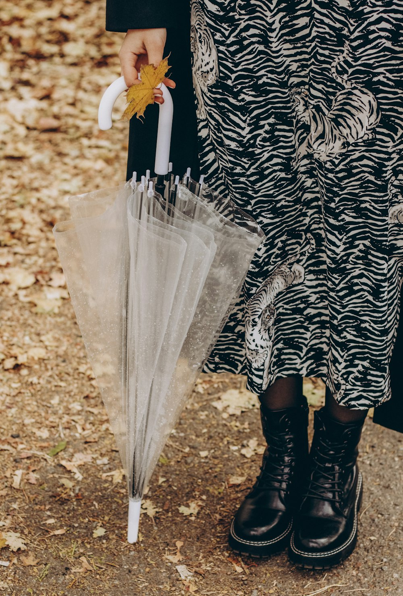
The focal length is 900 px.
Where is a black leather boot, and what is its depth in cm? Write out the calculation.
Pixel: (274, 485)
Edge pixels: (254, 555), (302, 395)
Span in the image = sqrt((302 - 254)^2 + (555 - 395)^2) = 167 px
Actual span ≈ 31.6 cm
Distance = focal length * actual span / span in the image = 900 * 31.6 / 167 = 170.3 cm
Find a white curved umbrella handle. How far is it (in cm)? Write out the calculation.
Pixel: (162, 120)
Edge pixels: (106, 90), (169, 144)
Span in the image = sqrt((169 - 106)^2 + (144 - 90)^2) = 83 px
Actual span ≈ 13.4 cm
Distance = focal length * actual span / span in the image = 900 * 13.4 / 83 = 145.3 cm
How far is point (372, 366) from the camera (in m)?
1.579
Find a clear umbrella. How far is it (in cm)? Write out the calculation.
Pixel: (150, 298)
Edge pixels: (132, 541), (165, 90)
Span in the image = sqrt((165 - 132)^2 + (541 - 90)^2) = 452 px
Actual span ≈ 74.2 cm
Distance = focal length * actual span / span in the image = 900 * 74.2 / 452 = 147.7 cm
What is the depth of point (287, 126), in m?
1.477
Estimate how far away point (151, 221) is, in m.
1.418
